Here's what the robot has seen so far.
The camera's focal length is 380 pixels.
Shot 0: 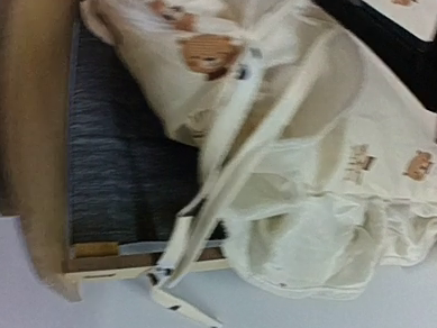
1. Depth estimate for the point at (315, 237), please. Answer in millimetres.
268 mm
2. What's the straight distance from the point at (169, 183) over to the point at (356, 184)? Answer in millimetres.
144 mm
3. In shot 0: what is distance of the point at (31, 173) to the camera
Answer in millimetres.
145 mm
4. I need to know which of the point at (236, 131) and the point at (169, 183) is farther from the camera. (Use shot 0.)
the point at (169, 183)
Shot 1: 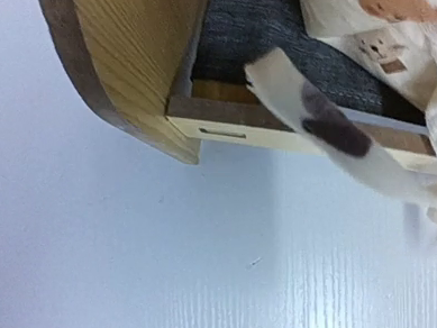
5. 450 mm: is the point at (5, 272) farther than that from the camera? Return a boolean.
false
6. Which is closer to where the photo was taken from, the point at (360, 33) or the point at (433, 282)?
the point at (360, 33)
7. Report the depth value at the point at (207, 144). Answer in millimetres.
254 mm
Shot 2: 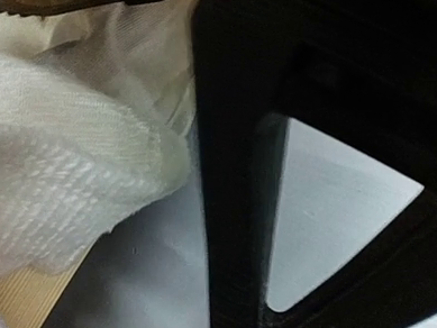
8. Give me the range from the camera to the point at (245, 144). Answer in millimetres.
51 mm
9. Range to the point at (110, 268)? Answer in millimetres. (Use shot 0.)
237 mm
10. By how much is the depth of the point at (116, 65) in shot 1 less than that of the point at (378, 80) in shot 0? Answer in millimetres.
136 mm
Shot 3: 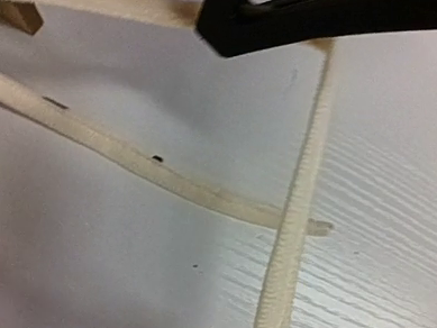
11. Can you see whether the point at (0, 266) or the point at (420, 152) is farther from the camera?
the point at (420, 152)
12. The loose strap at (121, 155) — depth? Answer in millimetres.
179 mm
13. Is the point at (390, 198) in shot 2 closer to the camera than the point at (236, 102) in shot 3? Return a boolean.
true
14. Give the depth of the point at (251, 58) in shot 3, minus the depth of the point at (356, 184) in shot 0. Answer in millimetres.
-65 mm
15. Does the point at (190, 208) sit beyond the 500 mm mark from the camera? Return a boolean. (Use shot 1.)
false
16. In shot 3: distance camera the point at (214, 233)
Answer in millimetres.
174 mm
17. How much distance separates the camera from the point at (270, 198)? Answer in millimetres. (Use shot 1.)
246 mm
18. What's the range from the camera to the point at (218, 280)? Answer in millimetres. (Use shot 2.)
66 mm
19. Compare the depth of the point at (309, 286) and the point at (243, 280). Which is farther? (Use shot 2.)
the point at (309, 286)
